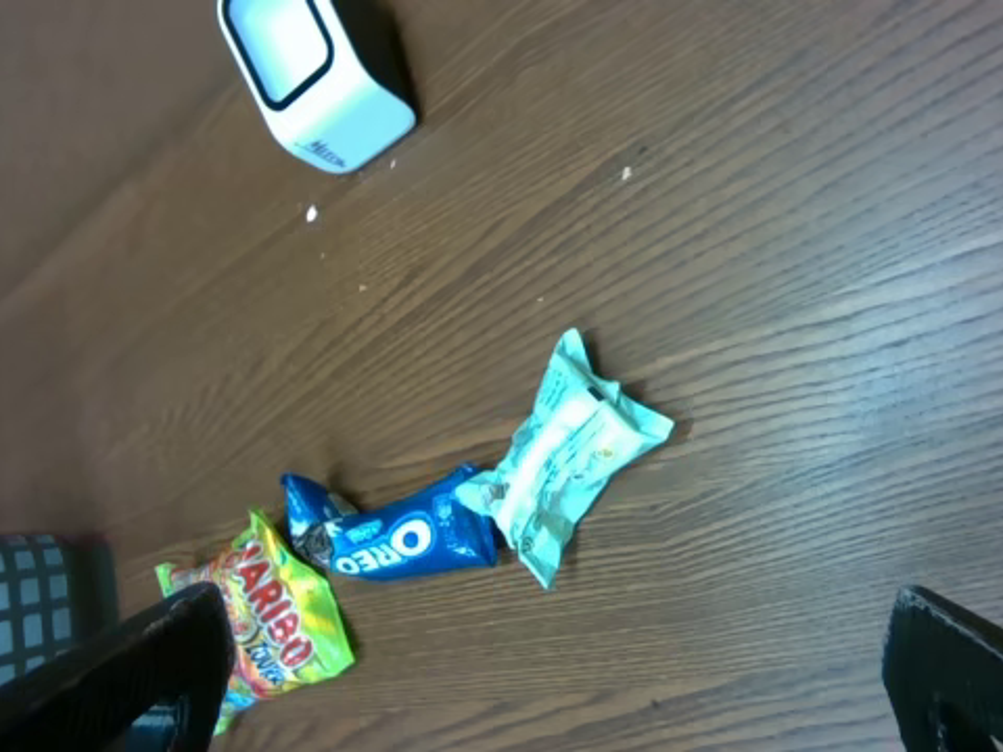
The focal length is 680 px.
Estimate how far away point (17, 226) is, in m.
0.739
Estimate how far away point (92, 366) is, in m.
0.712
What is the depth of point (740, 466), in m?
0.336
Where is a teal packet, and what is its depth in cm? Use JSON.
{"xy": [590, 429], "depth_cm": 34.1}
